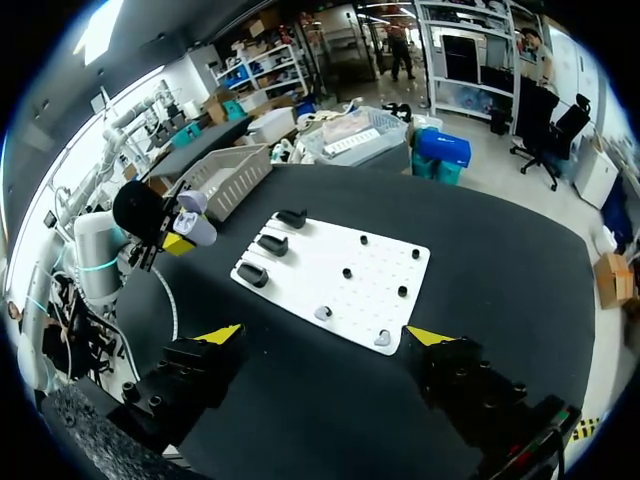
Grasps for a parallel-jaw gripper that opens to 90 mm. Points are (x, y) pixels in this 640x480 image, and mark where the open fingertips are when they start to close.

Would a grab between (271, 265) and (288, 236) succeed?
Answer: Yes

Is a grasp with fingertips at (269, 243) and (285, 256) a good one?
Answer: No

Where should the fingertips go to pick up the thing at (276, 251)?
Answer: [[276, 264], [282, 235]]

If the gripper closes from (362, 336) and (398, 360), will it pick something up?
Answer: Yes

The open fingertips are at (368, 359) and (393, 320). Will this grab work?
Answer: Yes

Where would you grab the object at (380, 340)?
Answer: [[372, 333], [396, 351]]

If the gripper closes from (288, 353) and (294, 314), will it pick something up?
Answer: No

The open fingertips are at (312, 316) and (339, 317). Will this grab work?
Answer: Yes

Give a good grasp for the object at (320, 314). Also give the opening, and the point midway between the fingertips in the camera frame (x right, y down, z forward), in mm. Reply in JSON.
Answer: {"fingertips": [[312, 317], [339, 316]], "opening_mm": 35, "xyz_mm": [2, 83, 257]}

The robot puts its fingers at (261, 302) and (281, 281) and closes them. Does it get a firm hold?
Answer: No

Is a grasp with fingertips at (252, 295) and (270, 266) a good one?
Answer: Yes

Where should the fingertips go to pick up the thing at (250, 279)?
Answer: [[248, 291], [264, 265]]

